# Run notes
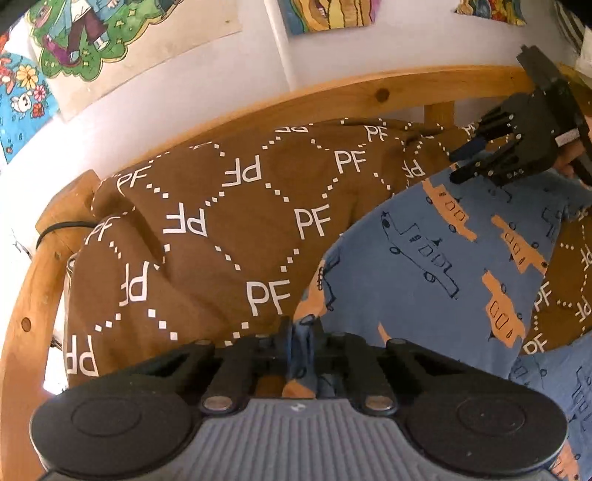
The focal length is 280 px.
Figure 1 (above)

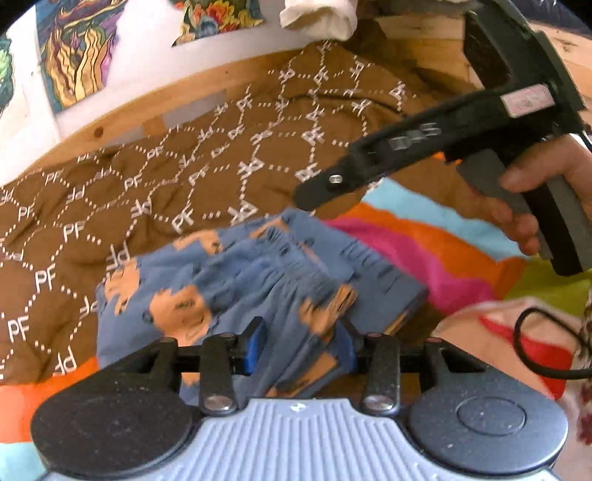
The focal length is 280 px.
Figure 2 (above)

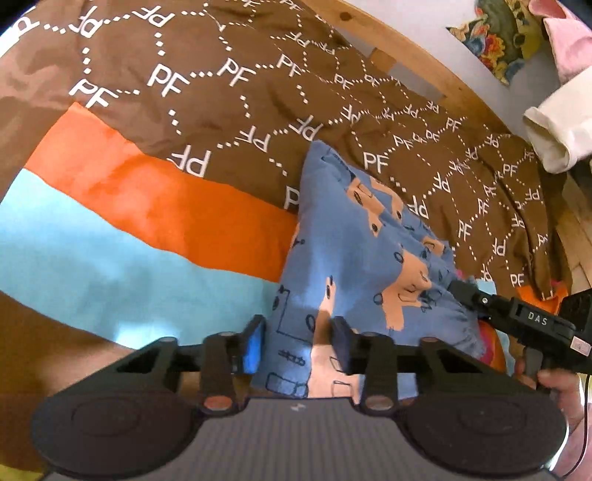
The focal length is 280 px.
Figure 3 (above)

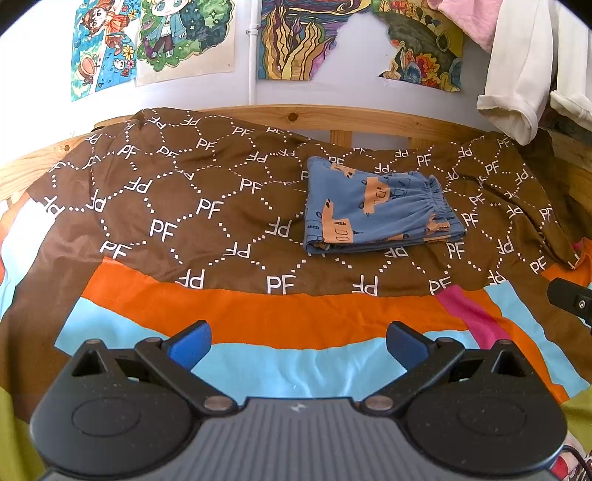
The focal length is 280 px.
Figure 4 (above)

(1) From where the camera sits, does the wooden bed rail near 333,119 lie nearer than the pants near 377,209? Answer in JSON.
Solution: {"estimate": false}
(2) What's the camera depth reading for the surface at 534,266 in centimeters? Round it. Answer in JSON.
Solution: {"estimate_cm": 31}
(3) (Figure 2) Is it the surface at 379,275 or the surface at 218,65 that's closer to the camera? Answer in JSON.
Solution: {"estimate": "surface at 379,275"}
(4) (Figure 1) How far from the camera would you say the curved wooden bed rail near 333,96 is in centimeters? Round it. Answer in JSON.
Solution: {"estimate_cm": 26}
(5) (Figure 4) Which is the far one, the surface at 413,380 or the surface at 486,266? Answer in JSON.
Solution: {"estimate": "surface at 486,266"}
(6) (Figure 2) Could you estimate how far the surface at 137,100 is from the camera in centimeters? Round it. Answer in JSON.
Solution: {"estimate_cm": 40}
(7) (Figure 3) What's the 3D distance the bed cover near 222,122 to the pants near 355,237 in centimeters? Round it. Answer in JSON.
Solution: {"estimate_cm": 15}
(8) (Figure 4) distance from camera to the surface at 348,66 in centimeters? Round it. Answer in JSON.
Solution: {"estimate_cm": 54}
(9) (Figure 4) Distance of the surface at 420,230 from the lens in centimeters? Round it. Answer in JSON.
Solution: {"estimate_cm": 32}
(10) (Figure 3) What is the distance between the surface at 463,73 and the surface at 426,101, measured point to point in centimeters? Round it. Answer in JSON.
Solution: {"estimate_cm": 18}
